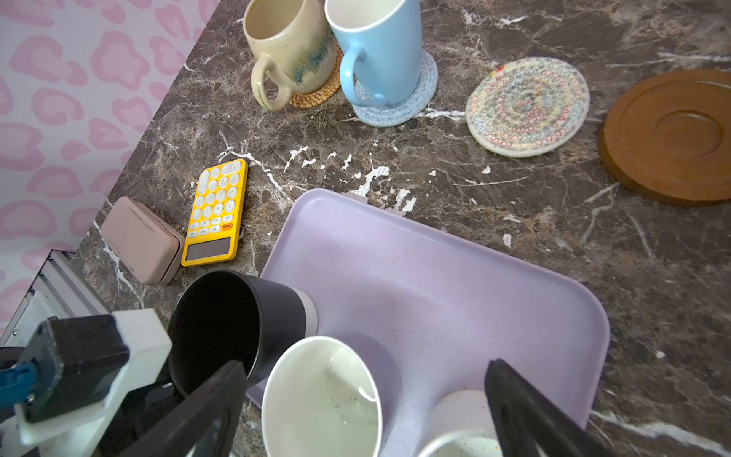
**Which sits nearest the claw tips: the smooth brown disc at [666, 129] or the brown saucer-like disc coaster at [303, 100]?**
smooth brown disc

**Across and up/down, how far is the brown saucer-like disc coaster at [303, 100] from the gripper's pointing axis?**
left by 8.0 cm, then up by 7.5 cm

